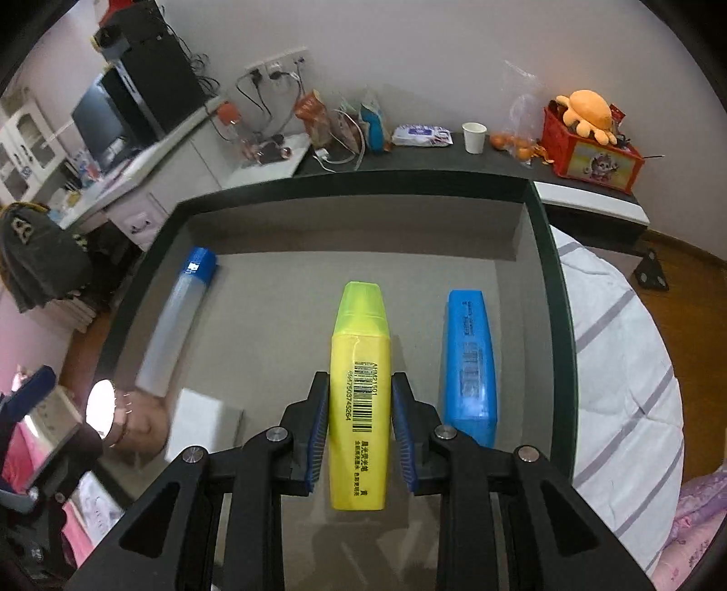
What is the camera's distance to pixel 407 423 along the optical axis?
84 mm

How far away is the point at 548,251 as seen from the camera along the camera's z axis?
0.361ft

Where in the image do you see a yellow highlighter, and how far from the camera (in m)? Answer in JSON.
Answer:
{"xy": [361, 391], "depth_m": 0.108}

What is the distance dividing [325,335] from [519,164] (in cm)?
83.9

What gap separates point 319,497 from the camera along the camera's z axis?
124 mm

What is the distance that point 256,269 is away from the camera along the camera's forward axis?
208 millimetres

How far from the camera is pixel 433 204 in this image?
160mm

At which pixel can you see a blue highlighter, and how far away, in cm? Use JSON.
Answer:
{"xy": [468, 364], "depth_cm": 12.7}

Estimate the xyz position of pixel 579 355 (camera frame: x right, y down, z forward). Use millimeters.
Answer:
(131, 26, 127)

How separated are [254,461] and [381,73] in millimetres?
991

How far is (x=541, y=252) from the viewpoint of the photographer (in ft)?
0.385

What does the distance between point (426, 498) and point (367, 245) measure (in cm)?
16.1

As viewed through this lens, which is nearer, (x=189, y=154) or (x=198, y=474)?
(x=198, y=474)

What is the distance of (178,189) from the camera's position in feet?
2.205

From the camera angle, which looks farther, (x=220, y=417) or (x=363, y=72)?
(x=363, y=72)

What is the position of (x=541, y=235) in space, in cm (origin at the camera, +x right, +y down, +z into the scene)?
(9.4, -3.9, 11.8)

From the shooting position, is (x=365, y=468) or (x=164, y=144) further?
(x=164, y=144)

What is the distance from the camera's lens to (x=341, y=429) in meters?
0.100

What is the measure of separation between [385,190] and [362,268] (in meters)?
0.054
